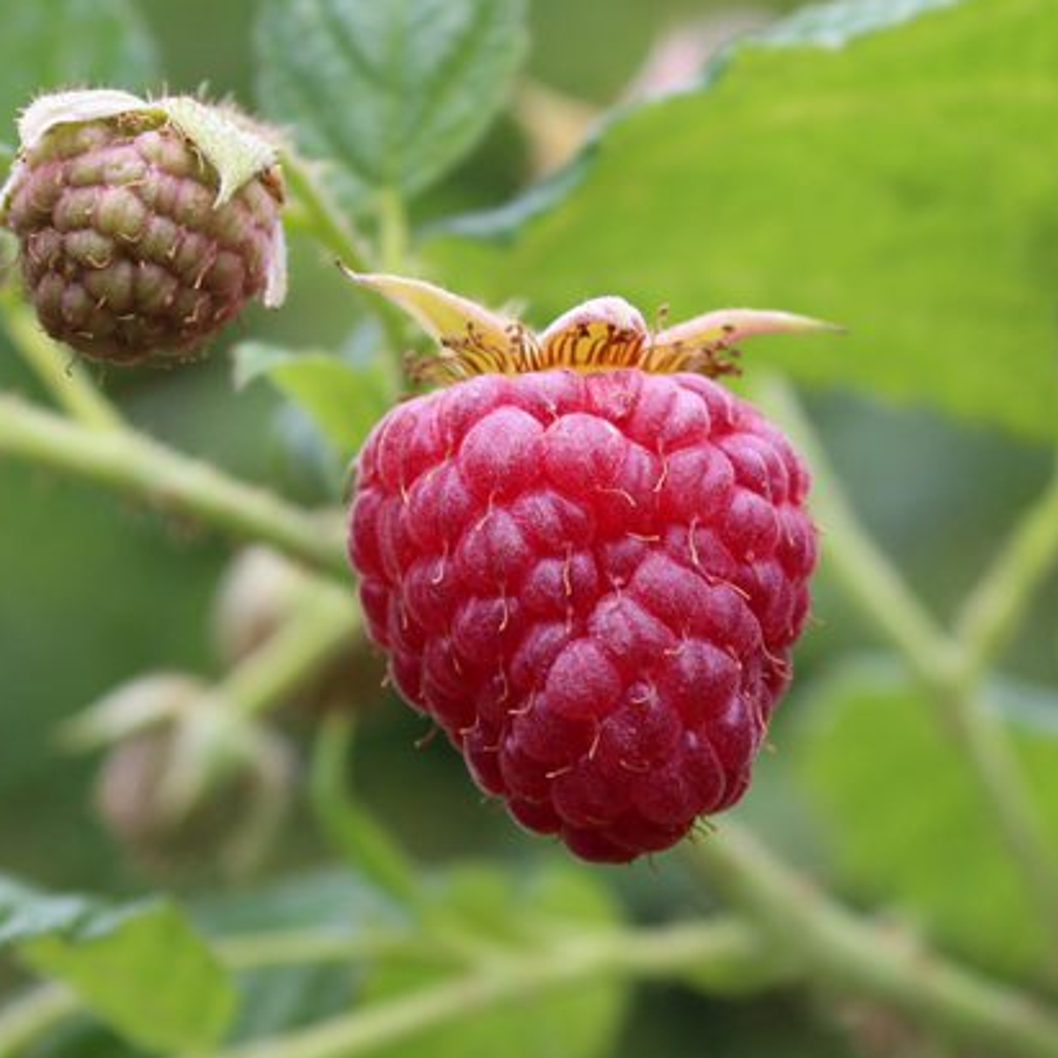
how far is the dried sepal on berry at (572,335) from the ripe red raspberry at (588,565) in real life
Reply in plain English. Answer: Straight-line distance, the ripe red raspberry at (588,565) to the dried sepal on berry at (572,335): 1.2 cm.
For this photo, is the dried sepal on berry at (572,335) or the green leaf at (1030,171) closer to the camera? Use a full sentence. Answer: Comparing the dried sepal on berry at (572,335) and the green leaf at (1030,171), the smaller distance from the camera belongs to the dried sepal on berry.
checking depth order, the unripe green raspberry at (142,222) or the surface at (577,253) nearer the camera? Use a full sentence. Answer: Comparing how far the unripe green raspberry at (142,222) and the surface at (577,253) are from the camera, the nearer is the unripe green raspberry at (142,222).
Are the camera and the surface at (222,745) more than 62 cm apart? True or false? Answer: False.
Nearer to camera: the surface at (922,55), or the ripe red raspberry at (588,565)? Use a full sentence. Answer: Weighing the surface at (922,55) against the ripe red raspberry at (588,565) for camera distance, the nearer is the ripe red raspberry at (588,565).
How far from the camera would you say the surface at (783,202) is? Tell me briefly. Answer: The camera depth at the surface at (783,202) is 21.9 cm.
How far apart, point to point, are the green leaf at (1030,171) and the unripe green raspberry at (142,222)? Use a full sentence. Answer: The estimated distance from the unripe green raspberry at (142,222) to the green leaf at (1030,171) is 6.3 cm.
